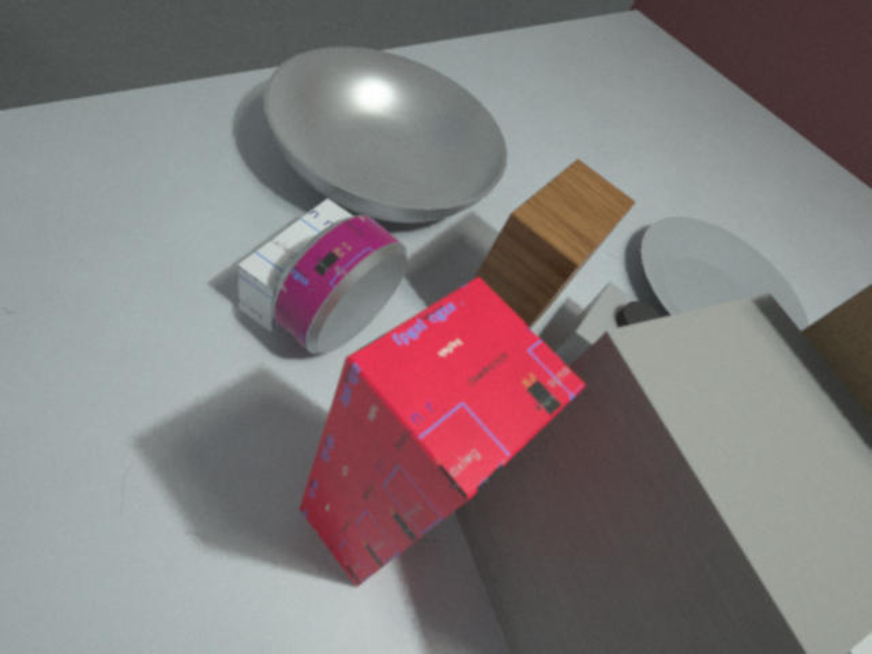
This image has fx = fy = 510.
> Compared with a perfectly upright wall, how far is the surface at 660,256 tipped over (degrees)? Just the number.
63
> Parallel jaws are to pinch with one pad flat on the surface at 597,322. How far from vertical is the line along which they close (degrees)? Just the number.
0
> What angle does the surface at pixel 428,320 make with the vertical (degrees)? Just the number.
90
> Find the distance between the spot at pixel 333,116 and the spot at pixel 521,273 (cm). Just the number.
26
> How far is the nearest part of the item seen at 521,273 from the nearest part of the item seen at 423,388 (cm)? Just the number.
10
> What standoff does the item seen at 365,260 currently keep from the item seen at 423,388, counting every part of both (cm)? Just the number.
6
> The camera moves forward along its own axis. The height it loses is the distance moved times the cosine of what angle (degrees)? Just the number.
38
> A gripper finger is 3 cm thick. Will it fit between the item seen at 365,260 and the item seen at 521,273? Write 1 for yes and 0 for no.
1
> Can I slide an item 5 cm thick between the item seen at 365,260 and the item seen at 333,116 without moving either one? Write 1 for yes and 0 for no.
0
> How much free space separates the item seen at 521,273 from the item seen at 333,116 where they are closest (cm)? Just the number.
4
